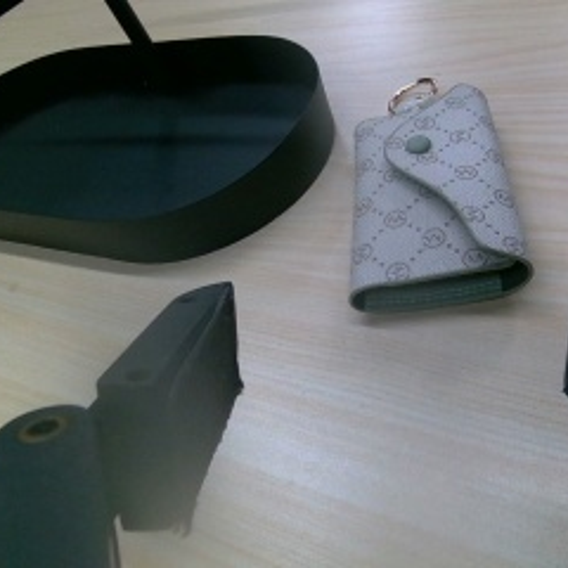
Estimate depth: the pouch at (436, 214). Tell me briefly.
191 mm or so.
Would a 83 mm slot accommodate the pouch at (436, 214) widthwise? (yes/no)
Yes.
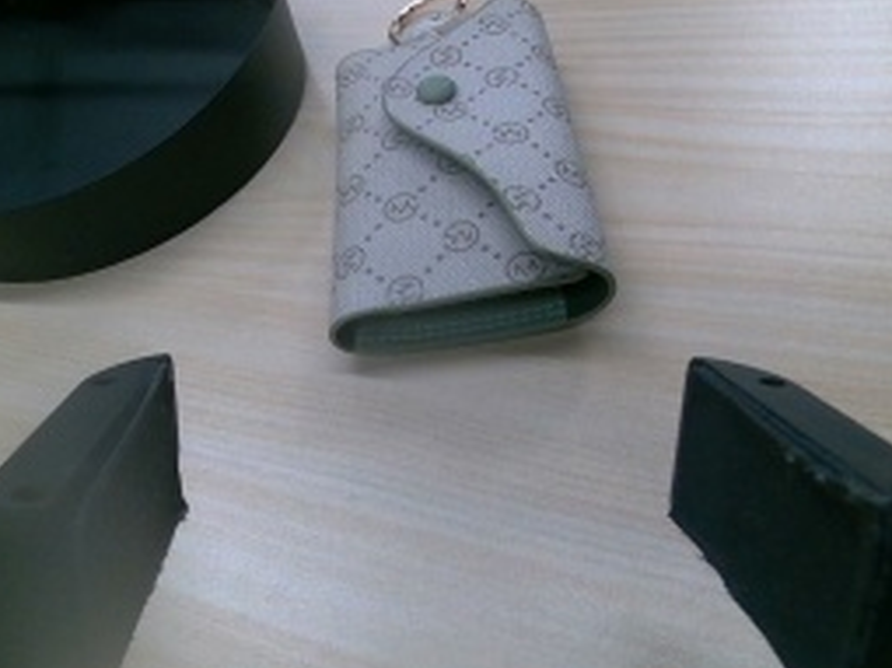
Estimate depth: the pouch at (459, 176). Tell me briefly.
184 mm or so.
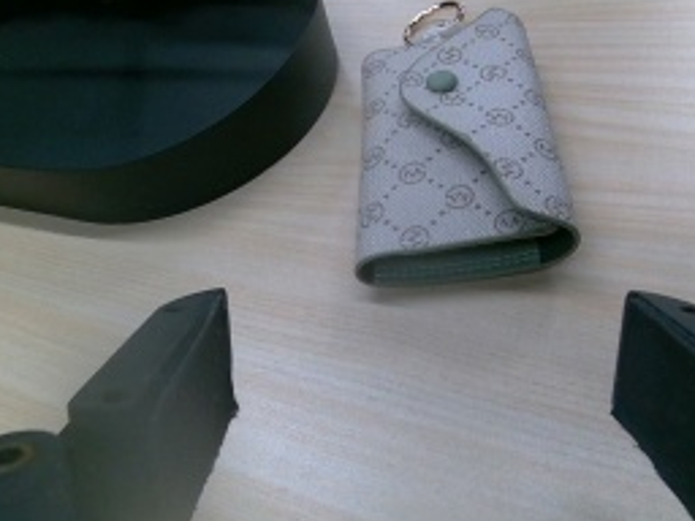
Estimate depth: the patterned key pouch at (465, 147). Tell me briefly.
182 mm or so.
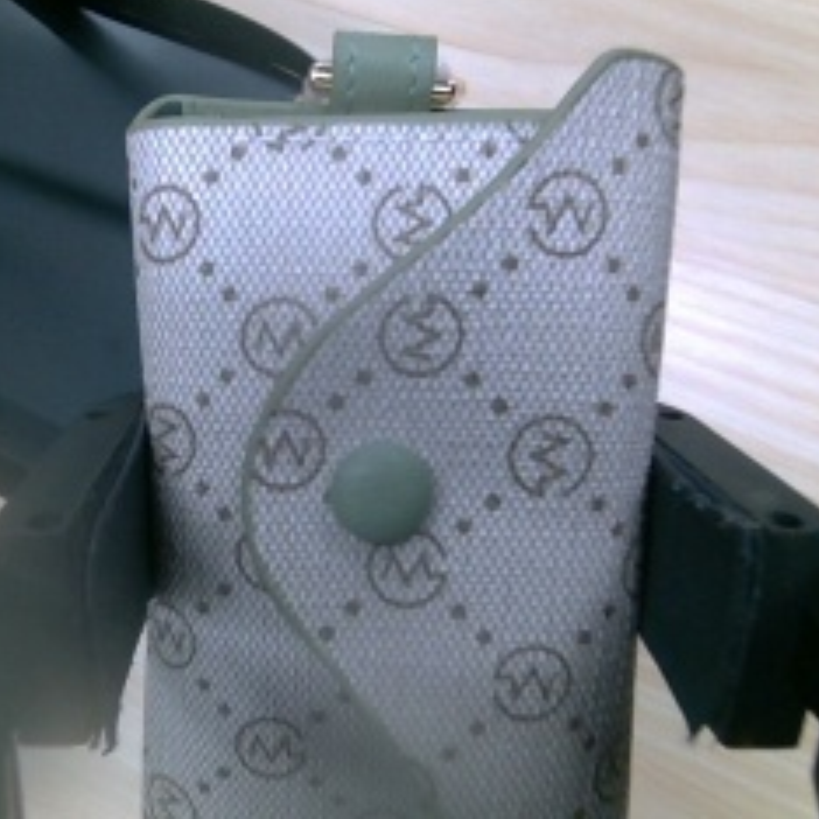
Estimate depth: the snap button at (407, 488). Tell me briefly.
76 mm or so.
